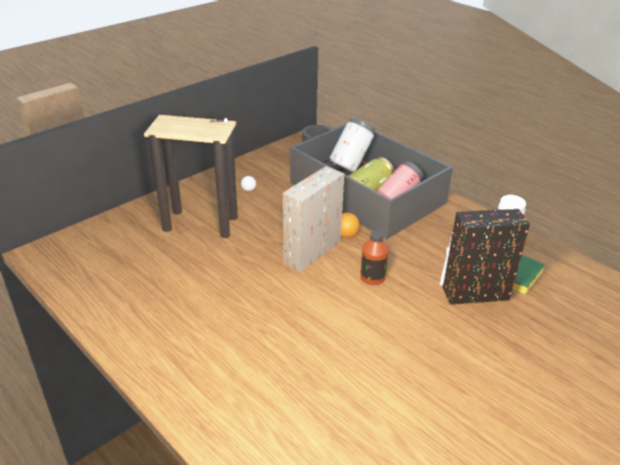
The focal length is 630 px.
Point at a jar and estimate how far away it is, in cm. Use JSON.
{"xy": [353, 144], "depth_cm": 173.4}
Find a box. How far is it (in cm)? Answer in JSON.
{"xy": [484, 255], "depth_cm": 138.8}
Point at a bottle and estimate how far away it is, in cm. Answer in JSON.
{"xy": [374, 260], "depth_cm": 147.2}
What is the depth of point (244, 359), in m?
1.318
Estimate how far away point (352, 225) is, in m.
1.634
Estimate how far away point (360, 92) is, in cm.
464.2
